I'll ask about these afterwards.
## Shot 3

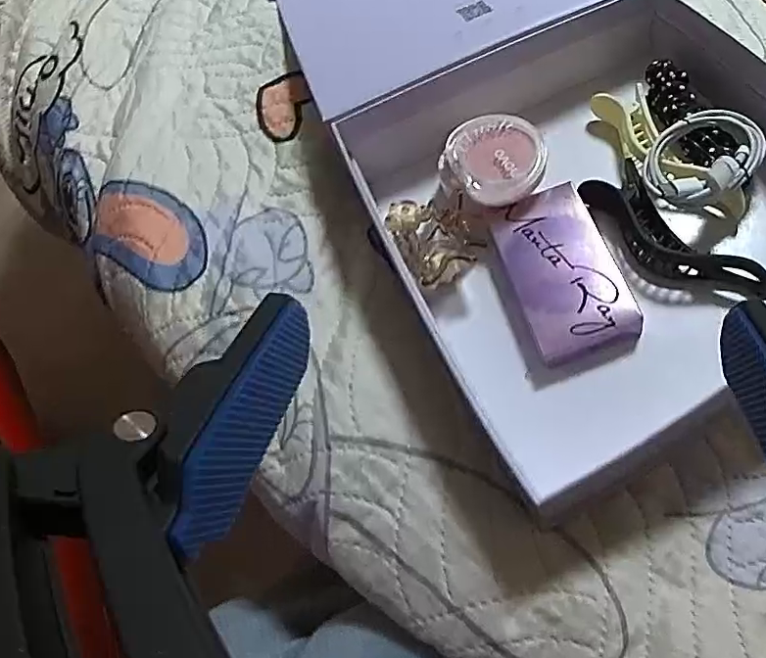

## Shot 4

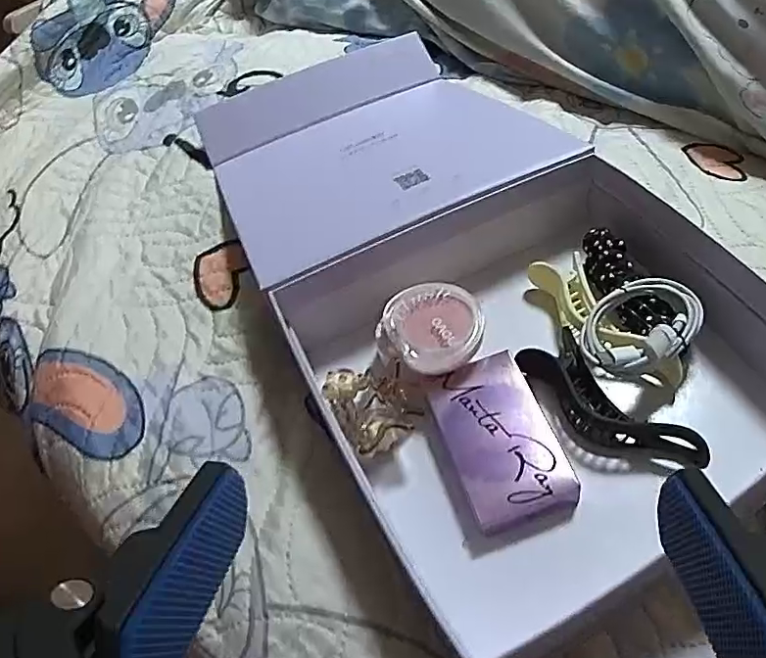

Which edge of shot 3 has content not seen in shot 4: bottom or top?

bottom

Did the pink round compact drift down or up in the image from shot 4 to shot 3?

up

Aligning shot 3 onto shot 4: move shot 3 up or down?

down

